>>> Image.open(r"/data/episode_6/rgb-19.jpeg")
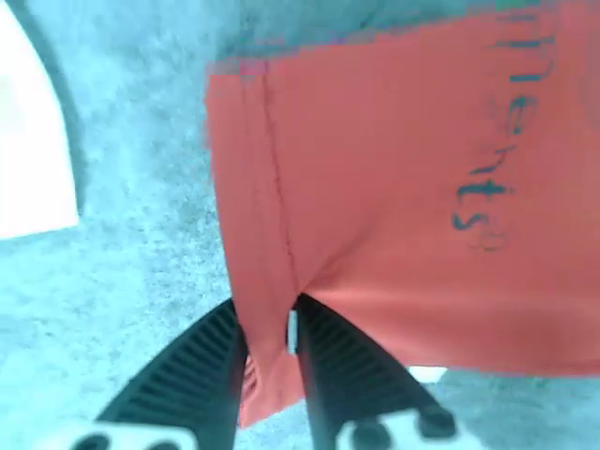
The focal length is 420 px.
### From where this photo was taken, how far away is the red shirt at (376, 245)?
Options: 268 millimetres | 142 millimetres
142 millimetres

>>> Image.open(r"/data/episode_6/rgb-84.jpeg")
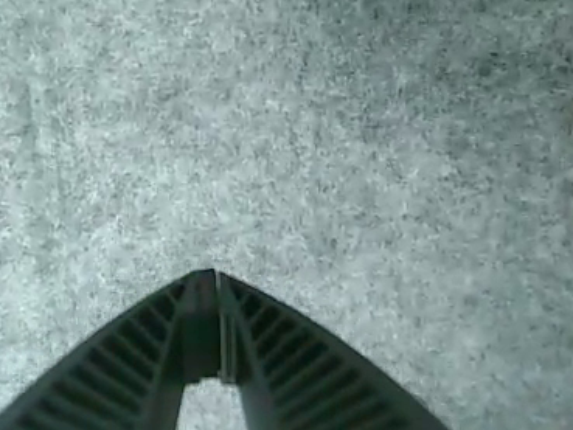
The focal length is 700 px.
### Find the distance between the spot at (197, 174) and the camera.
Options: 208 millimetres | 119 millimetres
208 millimetres

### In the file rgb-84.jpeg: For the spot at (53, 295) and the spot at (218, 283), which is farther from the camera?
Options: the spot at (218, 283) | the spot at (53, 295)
the spot at (53, 295)

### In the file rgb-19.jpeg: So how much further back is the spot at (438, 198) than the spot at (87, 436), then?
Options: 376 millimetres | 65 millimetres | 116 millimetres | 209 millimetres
65 millimetres

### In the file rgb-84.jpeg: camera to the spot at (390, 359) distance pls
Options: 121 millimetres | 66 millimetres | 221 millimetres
221 millimetres

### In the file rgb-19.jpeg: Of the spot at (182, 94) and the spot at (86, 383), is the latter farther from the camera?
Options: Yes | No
Yes

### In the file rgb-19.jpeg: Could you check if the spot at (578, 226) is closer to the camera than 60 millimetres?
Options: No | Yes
No

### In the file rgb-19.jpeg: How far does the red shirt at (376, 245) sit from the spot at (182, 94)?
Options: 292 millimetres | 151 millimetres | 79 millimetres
79 millimetres

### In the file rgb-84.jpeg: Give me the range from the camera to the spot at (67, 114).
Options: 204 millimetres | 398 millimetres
204 millimetres

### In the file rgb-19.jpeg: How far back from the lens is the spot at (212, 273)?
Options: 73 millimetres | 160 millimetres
160 millimetres

